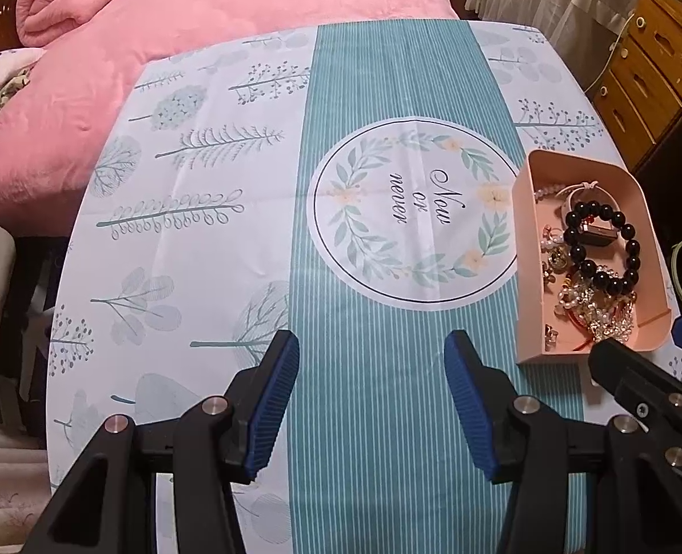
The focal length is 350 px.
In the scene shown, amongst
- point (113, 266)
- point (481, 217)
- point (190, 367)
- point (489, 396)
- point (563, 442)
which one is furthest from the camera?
point (113, 266)

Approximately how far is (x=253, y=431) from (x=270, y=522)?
210 millimetres

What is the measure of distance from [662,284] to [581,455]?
10.03 inches

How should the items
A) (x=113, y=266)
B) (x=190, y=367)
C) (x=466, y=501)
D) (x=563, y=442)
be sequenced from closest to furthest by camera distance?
(x=563, y=442)
(x=466, y=501)
(x=190, y=367)
(x=113, y=266)

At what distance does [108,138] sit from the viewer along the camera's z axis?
39.4 cm

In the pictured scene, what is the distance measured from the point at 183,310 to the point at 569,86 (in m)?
0.532

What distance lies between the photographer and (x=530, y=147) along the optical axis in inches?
12.47

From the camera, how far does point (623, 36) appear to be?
0.596 metres

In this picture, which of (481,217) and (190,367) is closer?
(190,367)

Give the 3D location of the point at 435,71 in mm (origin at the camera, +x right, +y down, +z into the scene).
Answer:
(113, -254, 370)

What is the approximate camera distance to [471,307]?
10.48 inches

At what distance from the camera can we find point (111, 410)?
262 millimetres

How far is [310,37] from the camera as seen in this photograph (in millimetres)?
422

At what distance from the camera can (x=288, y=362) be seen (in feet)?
0.382

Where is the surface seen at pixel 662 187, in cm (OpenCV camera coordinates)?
(100.9, -25.4, 73.1)

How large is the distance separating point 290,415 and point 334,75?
0.375 meters

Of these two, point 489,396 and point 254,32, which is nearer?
point 489,396

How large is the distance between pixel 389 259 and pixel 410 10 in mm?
703

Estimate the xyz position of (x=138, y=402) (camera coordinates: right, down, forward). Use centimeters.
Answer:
(-18.3, 11.6, 26.3)

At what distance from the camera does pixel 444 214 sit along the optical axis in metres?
0.297

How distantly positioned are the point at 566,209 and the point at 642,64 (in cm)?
88.1

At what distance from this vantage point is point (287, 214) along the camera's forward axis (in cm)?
31.4

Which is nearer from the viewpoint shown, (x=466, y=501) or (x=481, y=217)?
(x=466, y=501)
